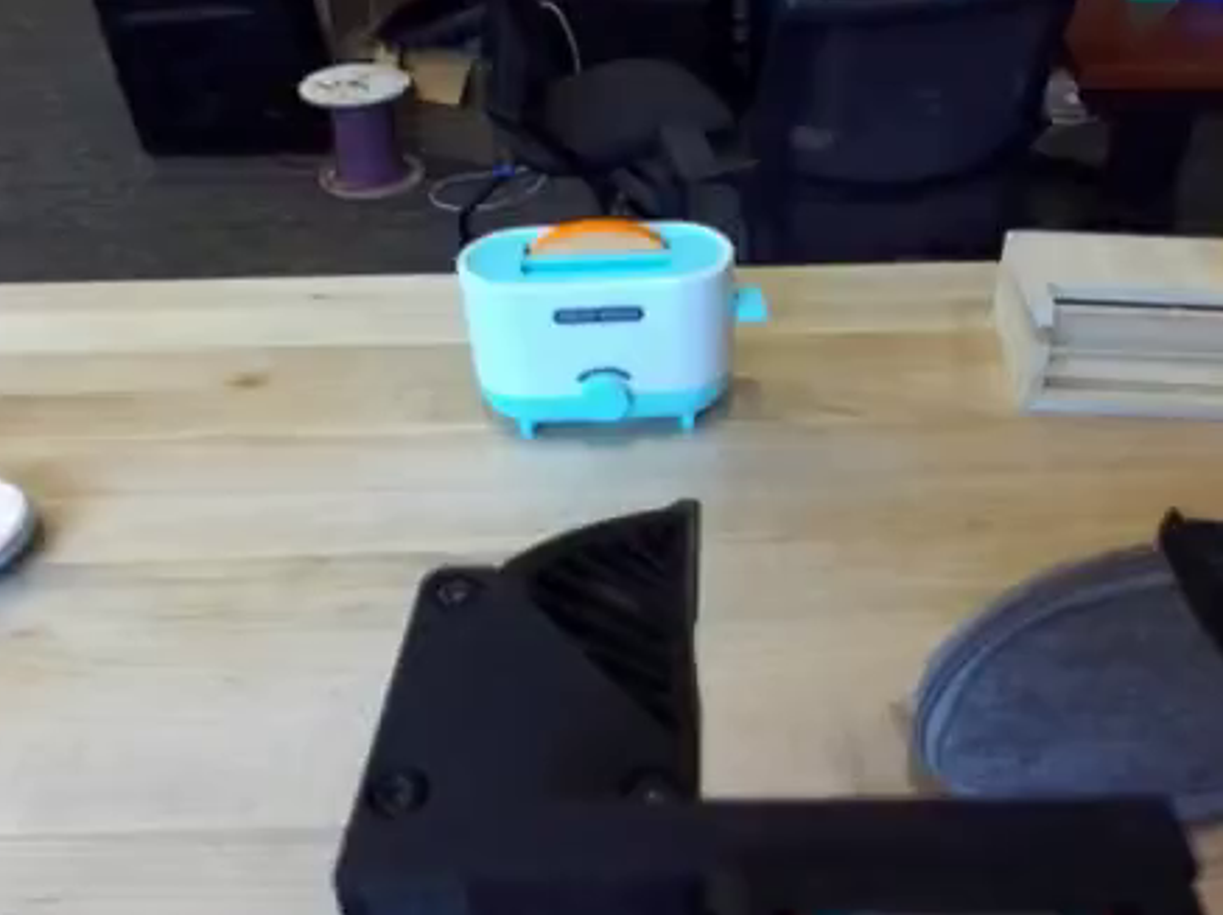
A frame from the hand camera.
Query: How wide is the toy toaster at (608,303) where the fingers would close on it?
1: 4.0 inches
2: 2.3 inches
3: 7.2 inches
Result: 1
